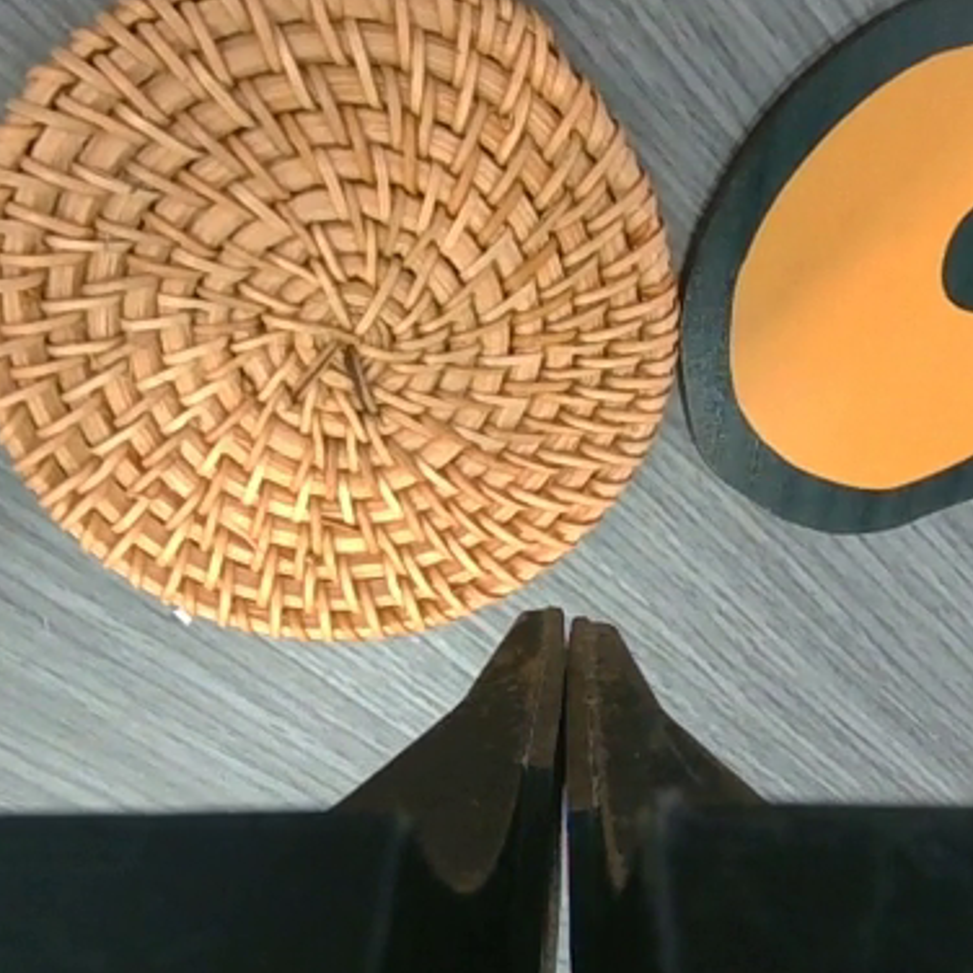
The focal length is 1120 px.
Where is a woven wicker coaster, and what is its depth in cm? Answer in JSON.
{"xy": [317, 257], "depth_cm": 15.0}
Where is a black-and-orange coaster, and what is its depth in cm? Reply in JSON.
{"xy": [932, 267], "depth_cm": 17.6}
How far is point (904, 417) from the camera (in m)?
0.188
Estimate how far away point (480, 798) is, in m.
0.085
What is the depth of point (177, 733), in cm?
18.7
